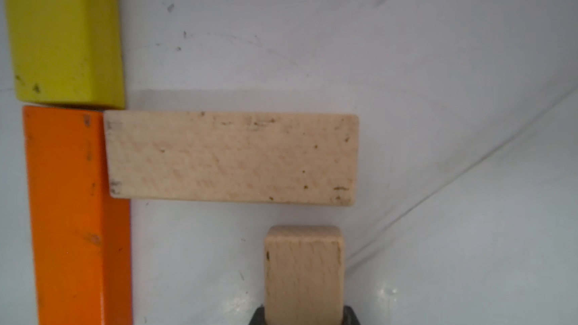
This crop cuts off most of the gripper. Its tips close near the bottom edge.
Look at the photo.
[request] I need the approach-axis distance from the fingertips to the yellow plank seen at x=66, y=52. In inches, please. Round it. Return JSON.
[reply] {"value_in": 1}
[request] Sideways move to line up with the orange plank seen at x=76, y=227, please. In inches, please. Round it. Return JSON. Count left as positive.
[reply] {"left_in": 3}
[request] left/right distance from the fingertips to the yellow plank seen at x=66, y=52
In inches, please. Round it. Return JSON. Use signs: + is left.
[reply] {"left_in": 3}
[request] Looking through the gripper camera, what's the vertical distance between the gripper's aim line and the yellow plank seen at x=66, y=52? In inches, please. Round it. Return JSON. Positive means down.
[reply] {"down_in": -4}
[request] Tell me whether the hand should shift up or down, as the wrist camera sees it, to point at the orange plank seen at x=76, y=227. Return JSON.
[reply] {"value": "up"}
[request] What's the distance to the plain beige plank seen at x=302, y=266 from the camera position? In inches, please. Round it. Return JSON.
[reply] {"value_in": 3}
